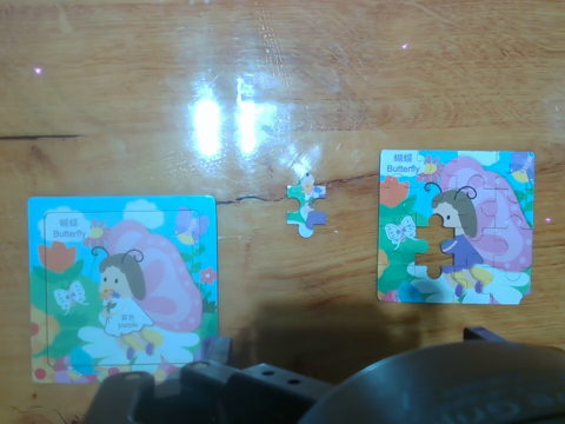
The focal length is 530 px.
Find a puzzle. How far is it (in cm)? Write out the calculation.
Location: (469, 186)
Endpoints: (379, 225), (531, 228)
Span in the image = √((531 − 379)² + (228 − 225)²) = 152 px
Physical span ≈ 11.9 cm
Depth = focal length × physical span ÷ span in the image = 530 × 11.9 ÷ 152 = 41.5 cm
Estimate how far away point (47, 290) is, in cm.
42.6
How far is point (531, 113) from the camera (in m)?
0.424
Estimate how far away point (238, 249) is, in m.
0.427
